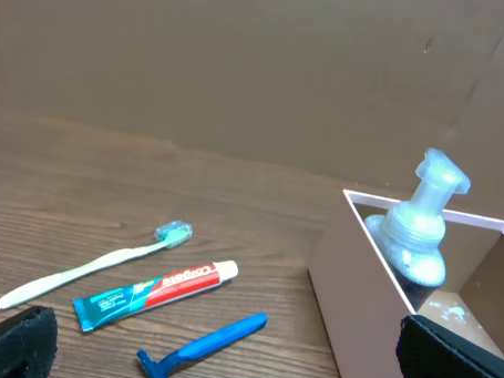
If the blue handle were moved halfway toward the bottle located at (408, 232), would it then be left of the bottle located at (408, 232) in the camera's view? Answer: yes
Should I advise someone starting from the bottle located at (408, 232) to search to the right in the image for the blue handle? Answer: no
